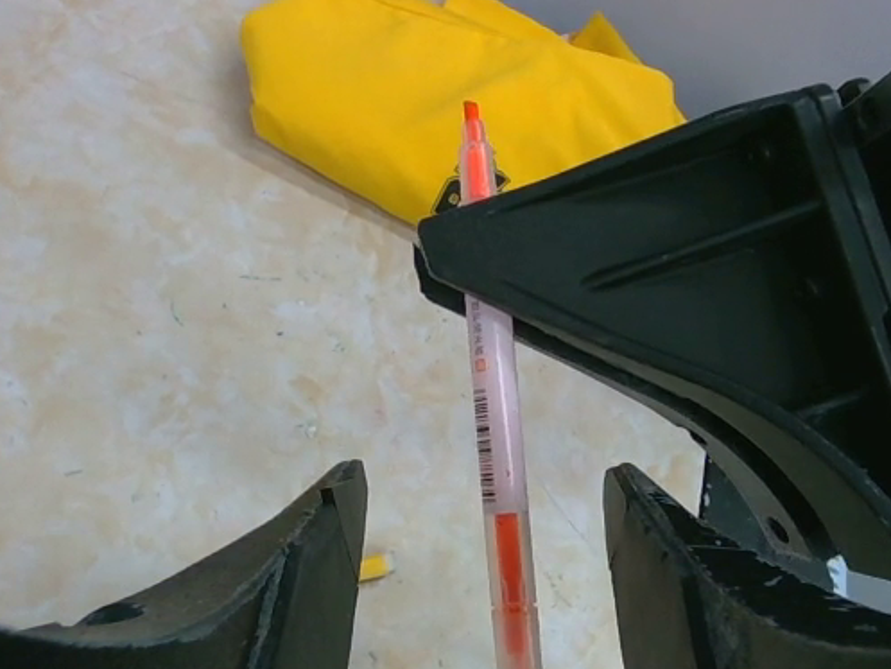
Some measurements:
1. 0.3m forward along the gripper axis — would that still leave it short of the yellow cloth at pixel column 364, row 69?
yes
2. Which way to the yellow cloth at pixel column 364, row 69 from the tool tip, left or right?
left
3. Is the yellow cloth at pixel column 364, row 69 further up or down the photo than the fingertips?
up
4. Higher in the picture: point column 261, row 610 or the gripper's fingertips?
the gripper's fingertips
